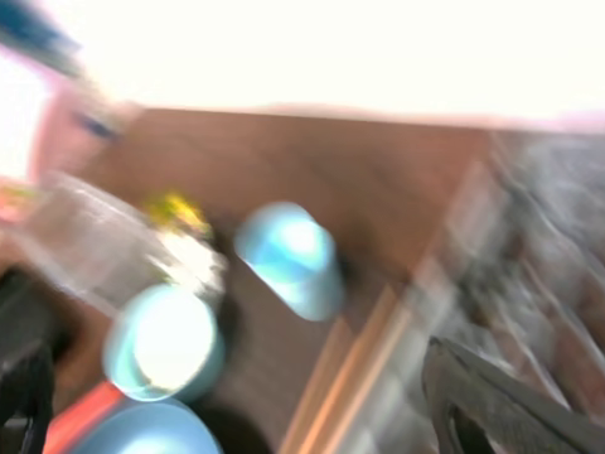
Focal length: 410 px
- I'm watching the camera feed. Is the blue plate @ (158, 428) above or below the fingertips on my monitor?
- Below
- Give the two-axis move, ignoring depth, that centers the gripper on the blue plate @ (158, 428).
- Left 8.1cm, then down 26.5cm
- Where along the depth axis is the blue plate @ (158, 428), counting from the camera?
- 38.6cm
